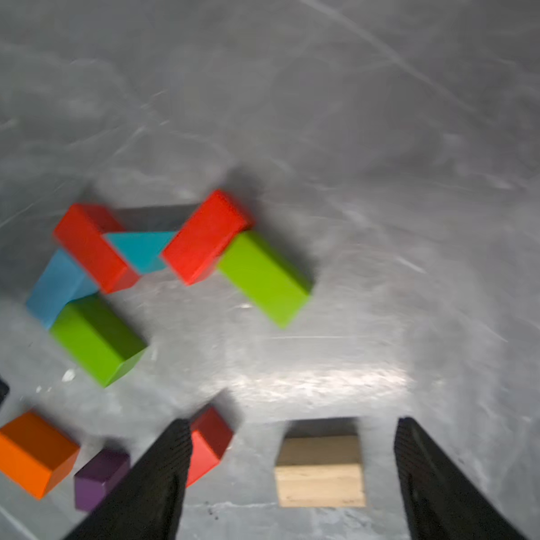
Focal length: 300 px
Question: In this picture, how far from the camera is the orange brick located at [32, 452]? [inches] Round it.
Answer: approximately 10 in

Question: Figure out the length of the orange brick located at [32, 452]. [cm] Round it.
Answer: approximately 7 cm

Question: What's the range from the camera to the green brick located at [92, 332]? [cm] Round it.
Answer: approximately 23 cm

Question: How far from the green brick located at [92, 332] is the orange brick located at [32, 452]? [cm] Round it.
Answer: approximately 12 cm

